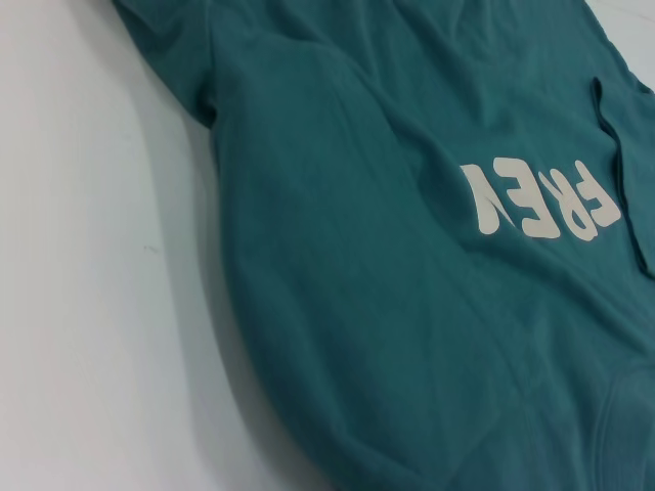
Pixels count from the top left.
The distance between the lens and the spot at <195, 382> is 19.9 centimetres.
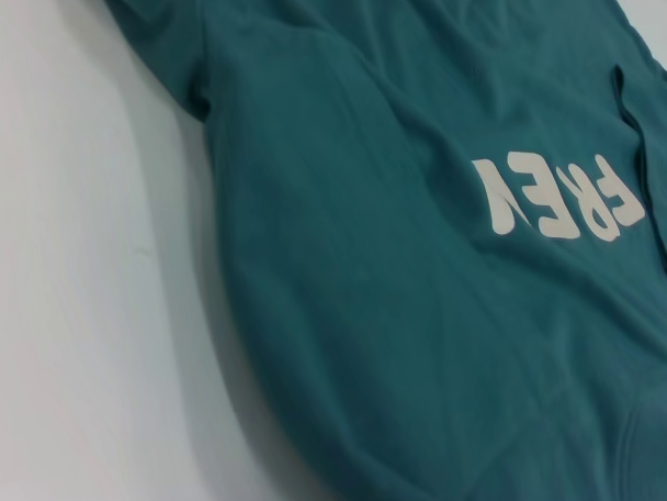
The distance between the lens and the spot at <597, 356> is 31.5 centimetres.
